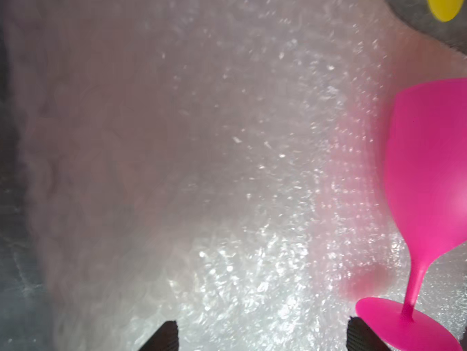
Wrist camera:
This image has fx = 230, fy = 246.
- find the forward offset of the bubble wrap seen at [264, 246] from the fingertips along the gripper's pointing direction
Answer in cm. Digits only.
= 5.9
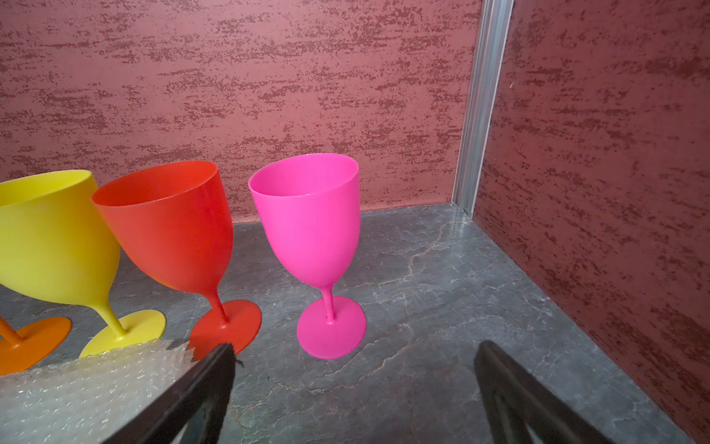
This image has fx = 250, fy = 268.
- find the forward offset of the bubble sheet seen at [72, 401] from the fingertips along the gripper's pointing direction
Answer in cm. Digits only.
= 4.9
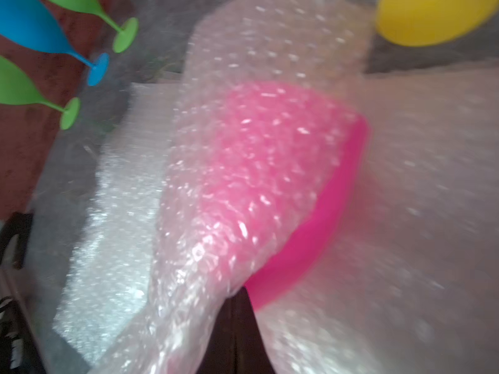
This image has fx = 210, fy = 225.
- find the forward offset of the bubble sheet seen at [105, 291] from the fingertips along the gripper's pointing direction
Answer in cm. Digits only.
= 8.7
